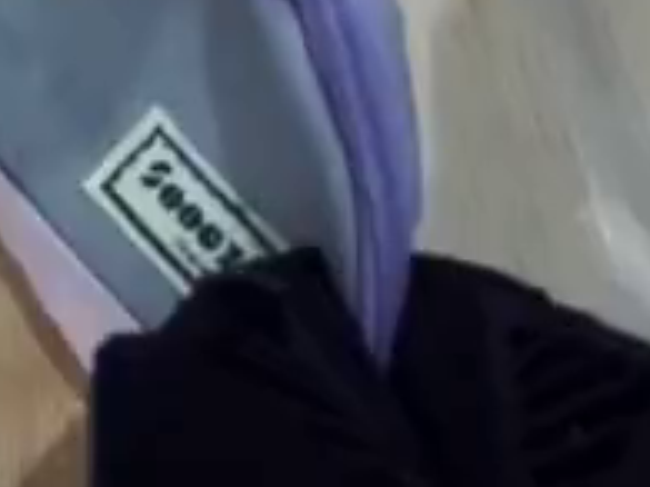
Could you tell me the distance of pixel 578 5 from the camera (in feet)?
1.156

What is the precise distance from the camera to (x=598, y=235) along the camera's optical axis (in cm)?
31.7

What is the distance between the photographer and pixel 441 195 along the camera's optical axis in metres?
0.307

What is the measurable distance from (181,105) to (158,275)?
0.030 m

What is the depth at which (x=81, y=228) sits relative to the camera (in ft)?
0.698

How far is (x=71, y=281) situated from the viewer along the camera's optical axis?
216mm

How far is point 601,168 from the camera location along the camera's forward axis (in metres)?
0.328

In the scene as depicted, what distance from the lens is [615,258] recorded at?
31.5 centimetres

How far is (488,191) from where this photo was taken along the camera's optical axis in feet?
1.025

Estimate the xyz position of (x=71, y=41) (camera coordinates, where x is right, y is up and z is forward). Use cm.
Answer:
(-4.5, 3.6, 21.2)

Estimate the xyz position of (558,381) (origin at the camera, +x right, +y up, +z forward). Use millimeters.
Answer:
(26, -16, 152)

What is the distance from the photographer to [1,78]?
0.706 ft

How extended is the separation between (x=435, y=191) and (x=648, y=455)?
17.3 cm

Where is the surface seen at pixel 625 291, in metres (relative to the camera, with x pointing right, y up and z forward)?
(0.069, -0.011, 0.312)
